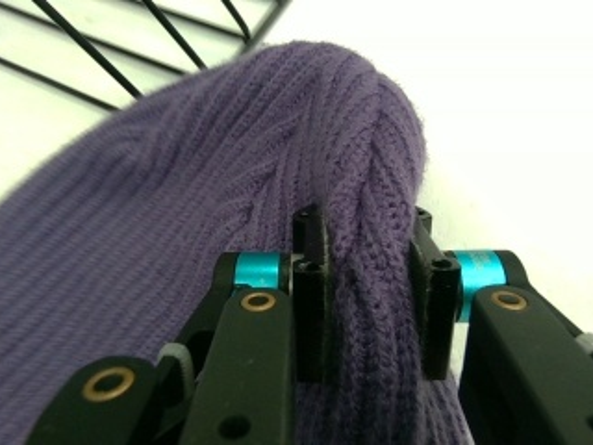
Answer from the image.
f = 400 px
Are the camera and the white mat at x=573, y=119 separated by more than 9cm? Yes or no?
Yes

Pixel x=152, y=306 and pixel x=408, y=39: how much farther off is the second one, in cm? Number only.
6.0

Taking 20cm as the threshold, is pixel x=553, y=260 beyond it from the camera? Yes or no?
No

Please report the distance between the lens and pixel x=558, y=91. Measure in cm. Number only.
16.4

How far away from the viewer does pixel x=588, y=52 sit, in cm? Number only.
17.0

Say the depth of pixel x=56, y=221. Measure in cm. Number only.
15.3

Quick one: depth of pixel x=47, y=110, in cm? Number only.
19.7

